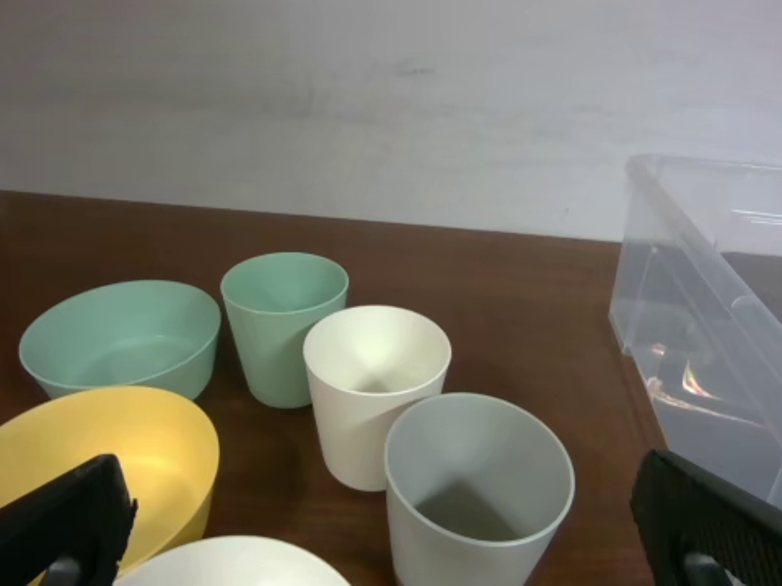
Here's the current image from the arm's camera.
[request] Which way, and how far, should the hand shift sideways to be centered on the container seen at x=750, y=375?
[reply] Right by 147 millimetres.
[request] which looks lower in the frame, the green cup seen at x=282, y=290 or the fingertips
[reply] The fingertips.
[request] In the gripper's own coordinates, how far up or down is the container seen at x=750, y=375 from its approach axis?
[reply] Down by 50 millimetres.
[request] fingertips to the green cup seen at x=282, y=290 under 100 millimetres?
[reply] No.
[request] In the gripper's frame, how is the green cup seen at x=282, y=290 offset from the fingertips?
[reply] Left by 74 millimetres, down by 89 millimetres and forward by 264 millimetres.
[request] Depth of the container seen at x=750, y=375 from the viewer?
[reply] 212 millimetres.
